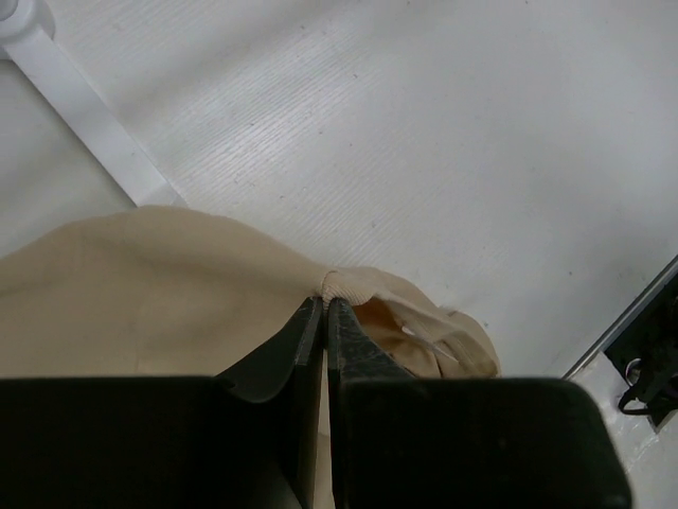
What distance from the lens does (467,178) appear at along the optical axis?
386 millimetres

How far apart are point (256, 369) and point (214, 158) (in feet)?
0.928

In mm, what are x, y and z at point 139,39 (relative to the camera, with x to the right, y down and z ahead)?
(-157, -171, 318)

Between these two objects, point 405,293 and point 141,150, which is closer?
point 141,150

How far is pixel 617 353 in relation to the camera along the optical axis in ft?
1.374

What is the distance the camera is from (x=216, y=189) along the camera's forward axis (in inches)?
13.08

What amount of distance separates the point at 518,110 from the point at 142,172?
13.45 inches

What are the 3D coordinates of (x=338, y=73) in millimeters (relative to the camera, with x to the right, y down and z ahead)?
(-3, -161, 357)

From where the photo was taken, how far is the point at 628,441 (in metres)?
0.429

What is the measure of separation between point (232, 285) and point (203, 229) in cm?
4.7

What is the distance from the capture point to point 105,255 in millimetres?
295

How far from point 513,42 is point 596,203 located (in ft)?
0.592

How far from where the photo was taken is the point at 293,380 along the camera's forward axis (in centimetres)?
7.6

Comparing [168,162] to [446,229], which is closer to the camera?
[168,162]

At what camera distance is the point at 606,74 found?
1.392 ft

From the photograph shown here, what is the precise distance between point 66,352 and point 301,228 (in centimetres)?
19.4

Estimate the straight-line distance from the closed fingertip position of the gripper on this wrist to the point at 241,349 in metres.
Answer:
0.180

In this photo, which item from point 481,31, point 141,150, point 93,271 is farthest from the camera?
point 481,31

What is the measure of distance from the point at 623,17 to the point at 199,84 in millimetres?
436

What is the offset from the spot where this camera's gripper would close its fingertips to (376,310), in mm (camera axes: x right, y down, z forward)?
(33, 22, 174)

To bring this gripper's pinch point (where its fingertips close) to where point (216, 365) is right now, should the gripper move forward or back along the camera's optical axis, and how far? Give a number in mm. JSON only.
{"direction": "forward", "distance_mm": 158}

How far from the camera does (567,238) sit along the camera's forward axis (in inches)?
16.19

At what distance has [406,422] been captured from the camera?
0.104ft

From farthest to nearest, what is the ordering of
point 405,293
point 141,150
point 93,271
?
point 405,293, point 141,150, point 93,271

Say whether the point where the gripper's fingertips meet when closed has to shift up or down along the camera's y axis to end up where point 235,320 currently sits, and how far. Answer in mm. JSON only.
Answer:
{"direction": "down", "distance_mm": 28}

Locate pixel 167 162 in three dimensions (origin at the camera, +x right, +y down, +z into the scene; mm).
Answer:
(-137, -77, 323)
